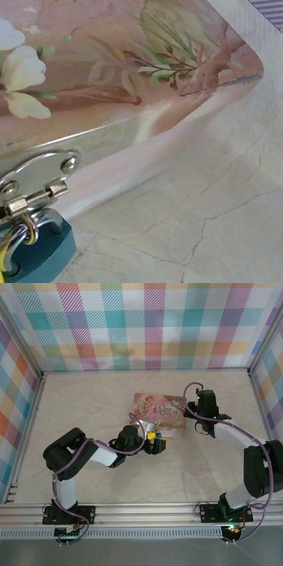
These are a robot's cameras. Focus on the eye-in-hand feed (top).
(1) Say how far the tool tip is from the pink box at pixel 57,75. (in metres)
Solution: 0.060 metres
